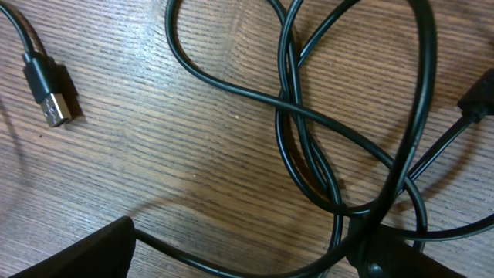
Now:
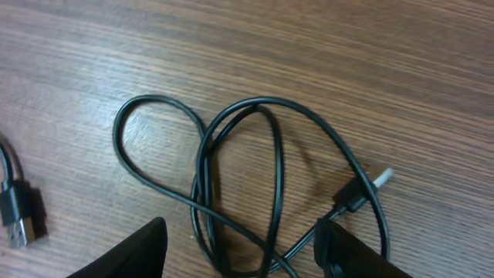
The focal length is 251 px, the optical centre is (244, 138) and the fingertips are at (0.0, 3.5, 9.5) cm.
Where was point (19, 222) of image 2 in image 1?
[51, 97]
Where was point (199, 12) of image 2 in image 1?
out of view
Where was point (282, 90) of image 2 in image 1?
out of view
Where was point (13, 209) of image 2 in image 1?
[41, 83]
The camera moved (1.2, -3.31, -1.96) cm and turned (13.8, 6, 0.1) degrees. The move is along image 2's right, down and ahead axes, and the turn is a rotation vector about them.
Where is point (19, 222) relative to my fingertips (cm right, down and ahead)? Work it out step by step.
Same point in image 1: (51, 97)
Lens distortion: small
With the camera's turn undone = (51, 97) rotated by (-13.8, -6, -0.1) degrees = (8, 157)
Disparity in y = 157 - 222 = -65 px
Pixels from centre = 157 - 138 = 19 px
Depth = (focal length * move down - pixels from centre * move ahead) / disparity = (251 * (-3.31) - 19 * (-1.96)) / (-65) = (-830.81 - (-37.24)) / (-65) = -793.57 / (-65) = 12.2 cm
Right of the camera: about -11.1 cm
Down from the camera: about 4.1 cm
From the fingertips = (right, down, depth) - fingertips = (-11.1, 4.1, 12.2) - (0.0, 3.5, 9.5) = (-11.1, 0.6, 2.7) cm
Between the fingers? no
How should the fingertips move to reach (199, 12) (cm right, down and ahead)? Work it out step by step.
Same point in image 1: out of view, so can't triangulate
Depth: about 14.5 cm
Right of the camera = (x - centre x) * depth / focal length = (199 - 244) * 14.5 / 251 = -2.6 cm
Down from the camera = (y - centre y) * depth / focal length = (12 - 138) * 14.5 / 251 = -7.3 cm
From the fingertips = (right, down, depth) - fingertips = (-2.6, -7.3, 14.5) - (0.0, 3.5, 9.5) = (-2.6, -10.8, 5.0) cm
Between the fingers? no
